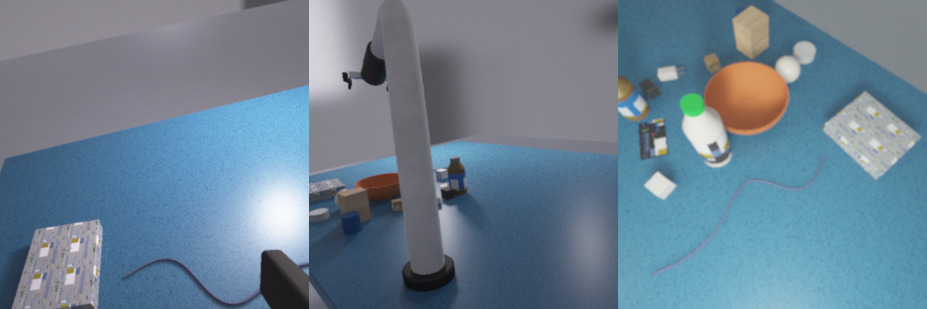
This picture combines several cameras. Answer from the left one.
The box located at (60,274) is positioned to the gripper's left.
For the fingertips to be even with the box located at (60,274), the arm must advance 31.0 cm.
